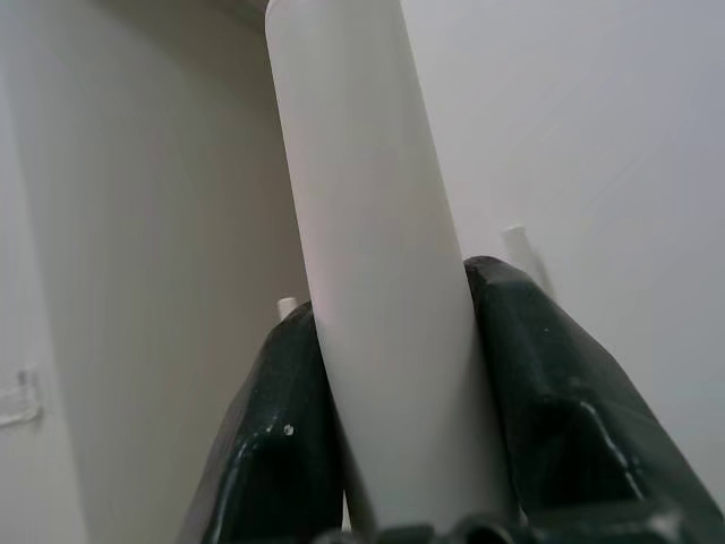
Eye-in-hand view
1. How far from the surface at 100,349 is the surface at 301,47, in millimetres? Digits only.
857
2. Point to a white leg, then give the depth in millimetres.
363,227, 70 millimetres
